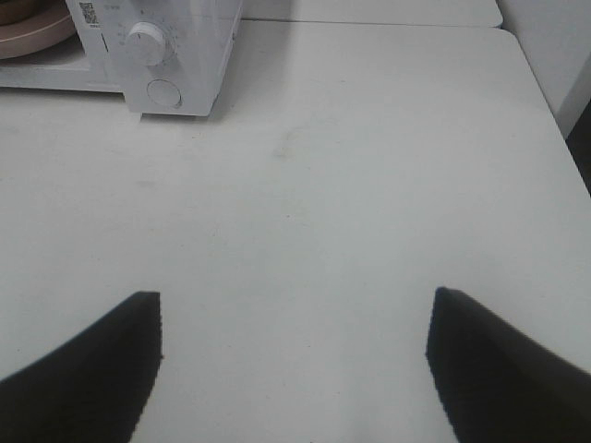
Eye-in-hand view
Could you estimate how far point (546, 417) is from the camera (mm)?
I'd estimate 71 mm.
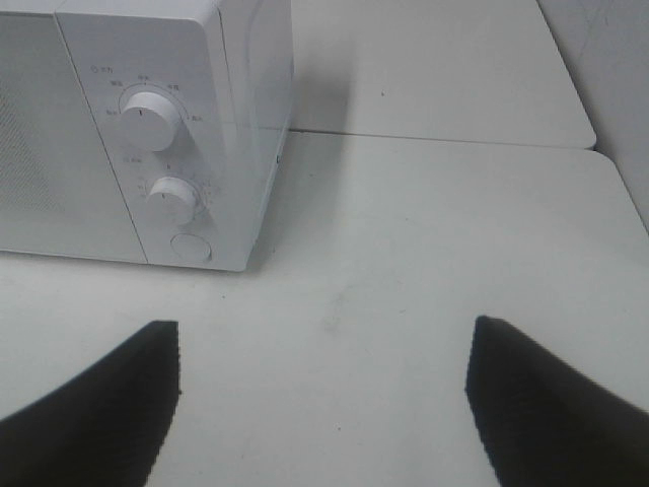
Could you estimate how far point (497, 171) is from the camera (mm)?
I'd estimate 586 mm.
